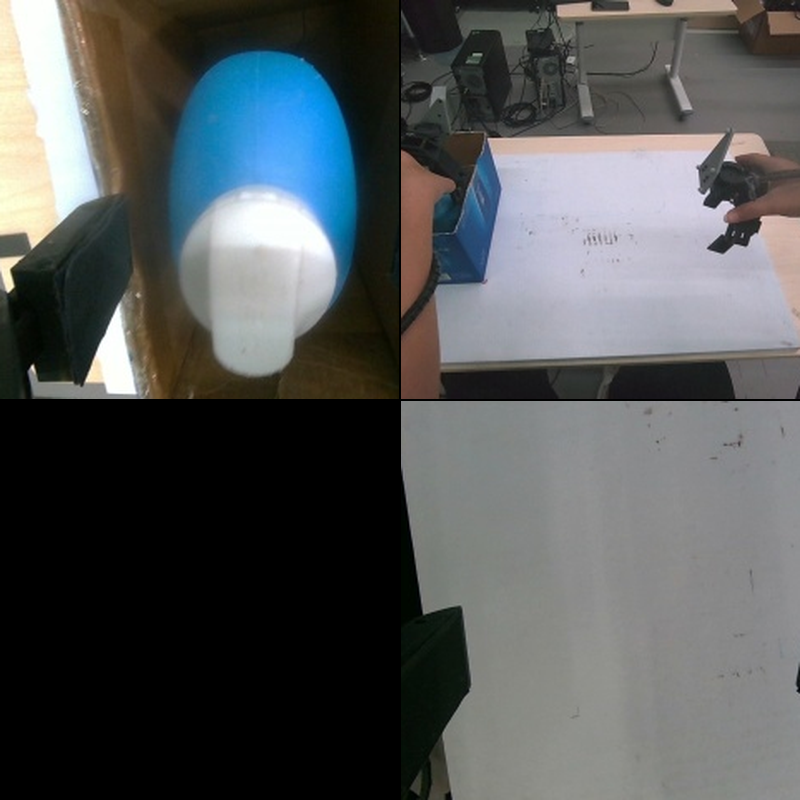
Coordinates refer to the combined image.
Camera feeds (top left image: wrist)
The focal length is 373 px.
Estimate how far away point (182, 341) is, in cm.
16.2
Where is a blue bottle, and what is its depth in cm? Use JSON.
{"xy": [261, 172], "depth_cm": 8.6}
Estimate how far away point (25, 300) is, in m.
0.066
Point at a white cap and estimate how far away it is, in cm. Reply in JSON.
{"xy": [257, 274], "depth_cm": 7.1}
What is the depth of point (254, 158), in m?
0.088
